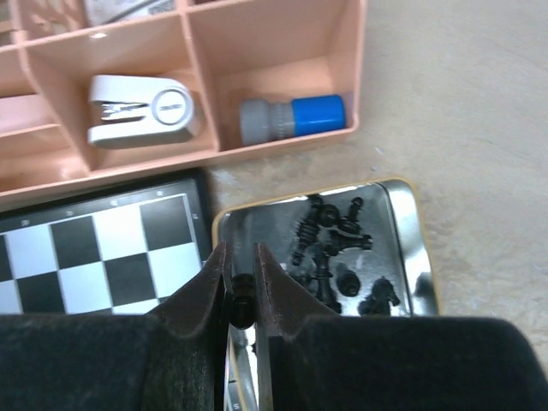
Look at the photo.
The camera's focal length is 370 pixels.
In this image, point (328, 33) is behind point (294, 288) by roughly 129 mm.
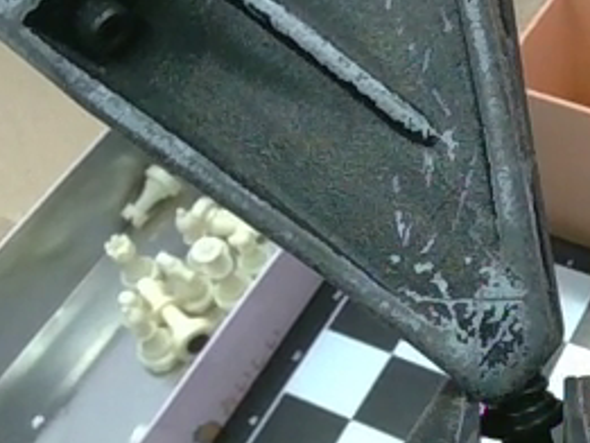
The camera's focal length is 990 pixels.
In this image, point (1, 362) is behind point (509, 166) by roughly 331 mm.
